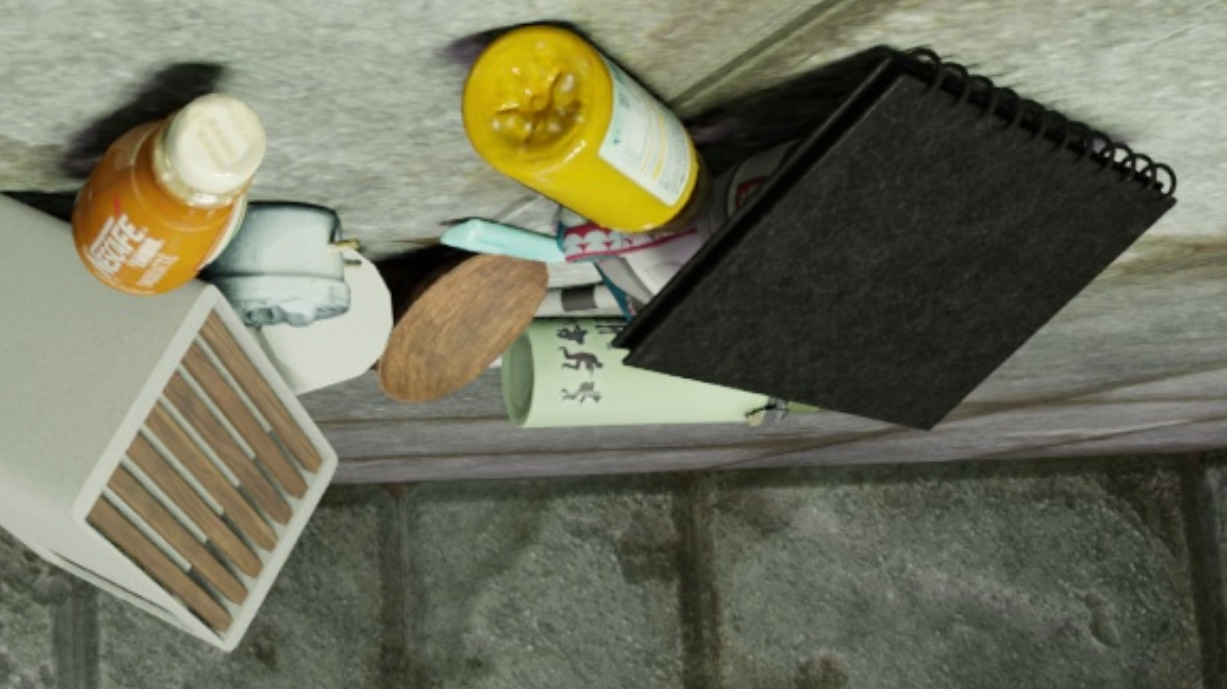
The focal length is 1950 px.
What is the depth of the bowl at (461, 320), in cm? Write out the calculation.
Opposite edges: (397, 401), (537, 260)
Actual span across the view ≈ 11.0 cm
Span in the image = sqrt((537 - 397)^2 + (401 - 260)^2) = 199 px
Distance from the camera = focal length * actual span / span in the image = 1950 * 11.0 / 199 = 107.8 cm
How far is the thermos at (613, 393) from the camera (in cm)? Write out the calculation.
Opposite edges: (505, 407), (816, 409)
Actual span across the view ≈ 22.0 cm
Span in the image = sqrt((816 - 505)^2 + (409 - 407)^2) = 311 px
Distance from the camera = focal length * actual span / span in the image = 1950 * 22.0 / 311 = 137.9 cm
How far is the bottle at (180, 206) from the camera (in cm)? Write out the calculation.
Opposite edges: (233, 97), (108, 286)
Actual span across the view ≈ 8.6 cm
Span in the image = sqrt((233 - 108)^2 + (286 - 97)^2) = 227 px
Distance from the camera = focal length * actual span / span in the image = 1950 * 8.6 / 227 = 73.9 cm
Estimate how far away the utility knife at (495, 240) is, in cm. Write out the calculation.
Opposite edges: (439, 236), (565, 254)
Actual span across the view ≈ 6.7 cm
Span in the image = sqrt((565 - 439)^2 + (254 - 236)^2) = 127 px
Distance from the camera = focal length * actual span / span in the image = 1950 * 6.7 / 127 = 102.9 cm
